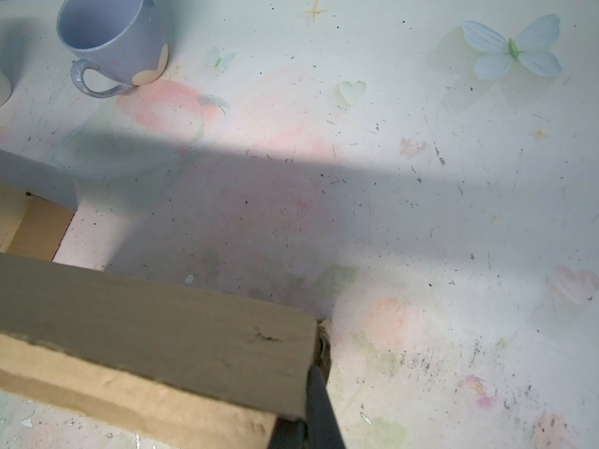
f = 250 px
As far as I can tell, pixel (409, 275) is 10.1 in from the camera.
The depth of pixel (577, 231) is 9.6 in.
Seen from the camera, pixel (458, 420) lies at a depth of 8.6 in.
In this image, the depth of pixel (535, 164) is roughly 10.5 in.
Of the pair pixel (283, 21) and pixel (231, 209), the one farther out is pixel (283, 21).
As the crow flies, pixel (577, 231) to pixel (283, 21) is 16.7 in.
Seen from the camera, pixel (375, 143) lies at a depth of 11.9 in.
